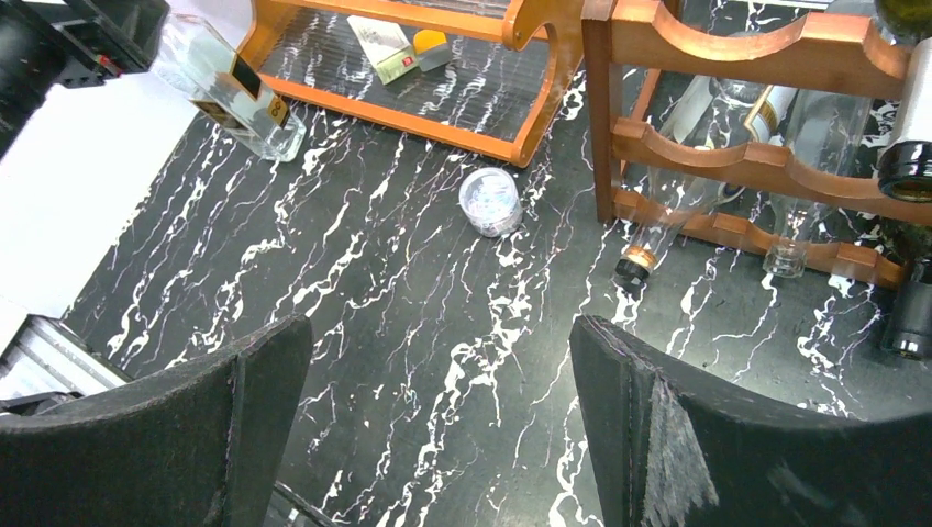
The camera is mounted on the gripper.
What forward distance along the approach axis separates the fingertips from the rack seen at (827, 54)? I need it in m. The approach depth from the fingertips to the rack seen at (827, 54) is about 0.142 meters.
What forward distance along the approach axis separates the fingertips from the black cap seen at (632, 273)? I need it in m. The approach depth from the fingertips to the black cap seen at (632, 273) is about 0.181 meters.
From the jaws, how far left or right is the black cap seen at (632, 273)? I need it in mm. Measured sideways from the fingers, the position of the black cap seen at (632, 273) is 156 millimeters to the right.
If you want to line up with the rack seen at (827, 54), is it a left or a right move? From the hand's current position, the rack seen at (827, 54) is to the right.
